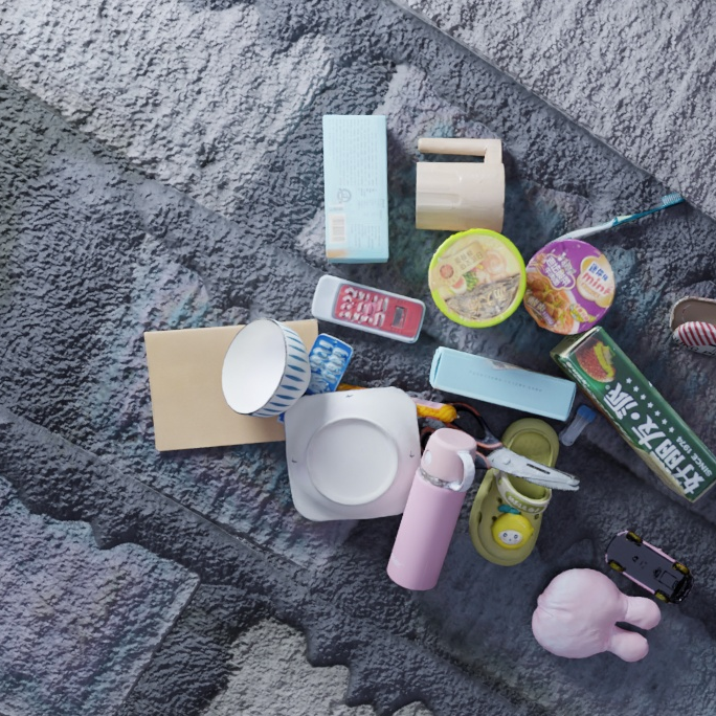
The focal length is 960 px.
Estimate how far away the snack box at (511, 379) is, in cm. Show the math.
Endpoints: (431, 366), (573, 402)
True size ~ 18.0 cm
Size in pixels = sqrt((573 - 431)**2 + (402 - 366)**2) = 146 px
Distance = focal length * true size / size in pixels = 960 * 18.0 / 146 = 118.4 cm
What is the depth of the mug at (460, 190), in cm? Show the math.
Endpoints: (458, 138), (458, 231)
True size ~ 11.3 cm
Size in pixels = 231 - 138 = 93 px
Distance = focal length * true size / size in pixels = 960 * 11.3 / 93 = 116.6 cm
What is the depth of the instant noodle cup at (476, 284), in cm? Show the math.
Endpoints: (476, 228), (476, 328)
True size ~ 11.9 cm
Size in pixels = 328 - 228 = 100 px
Distance = focal length * true size / size in pixels = 960 * 11.9 / 100 = 114.2 cm
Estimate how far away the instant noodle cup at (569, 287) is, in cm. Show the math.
Endpoints: (568, 239), (568, 334)
True size ~ 11.7 cm
Size in pixels = 334 - 239 = 95 px
Distance = focal length * true size / size in pixels = 960 * 11.7 / 95 = 118.2 cm
